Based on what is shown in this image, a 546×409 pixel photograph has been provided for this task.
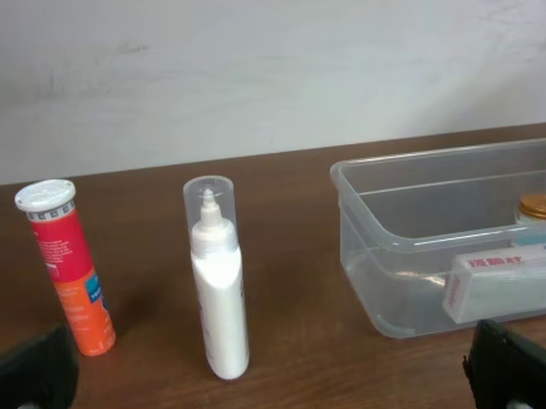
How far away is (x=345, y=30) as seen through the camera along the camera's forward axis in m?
0.581

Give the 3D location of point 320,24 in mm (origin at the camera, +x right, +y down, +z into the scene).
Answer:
(67, -254, 569)

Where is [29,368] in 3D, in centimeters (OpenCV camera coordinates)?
(-4.7, 3.1, 7.8)

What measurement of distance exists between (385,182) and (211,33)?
330 millimetres

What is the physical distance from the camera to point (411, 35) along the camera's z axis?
60.5 centimetres

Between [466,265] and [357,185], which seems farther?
[357,185]

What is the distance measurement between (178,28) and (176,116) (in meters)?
0.119

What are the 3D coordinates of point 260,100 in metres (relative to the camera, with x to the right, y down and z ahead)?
(-0.019, -0.154, 0.605)

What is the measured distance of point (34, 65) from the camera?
522mm

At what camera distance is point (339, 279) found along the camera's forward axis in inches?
14.98

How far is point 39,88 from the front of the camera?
0.536 metres

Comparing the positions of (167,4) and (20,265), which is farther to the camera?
(167,4)

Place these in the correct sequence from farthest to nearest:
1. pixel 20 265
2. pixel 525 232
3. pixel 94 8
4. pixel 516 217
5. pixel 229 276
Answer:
pixel 94 8 → pixel 20 265 → pixel 516 217 → pixel 525 232 → pixel 229 276

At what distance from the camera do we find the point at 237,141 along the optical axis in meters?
0.629

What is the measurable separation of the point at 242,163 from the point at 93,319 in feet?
1.189

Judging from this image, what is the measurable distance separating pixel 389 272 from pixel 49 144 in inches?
20.14

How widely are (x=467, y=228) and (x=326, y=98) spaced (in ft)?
0.993

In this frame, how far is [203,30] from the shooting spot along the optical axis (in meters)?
0.542

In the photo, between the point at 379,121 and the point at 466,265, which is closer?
the point at 466,265

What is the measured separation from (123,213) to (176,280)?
0.157m

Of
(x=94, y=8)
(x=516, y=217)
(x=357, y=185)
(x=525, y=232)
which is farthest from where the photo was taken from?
(x=94, y=8)

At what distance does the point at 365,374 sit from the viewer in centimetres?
29.0

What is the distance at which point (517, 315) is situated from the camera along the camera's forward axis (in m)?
0.320
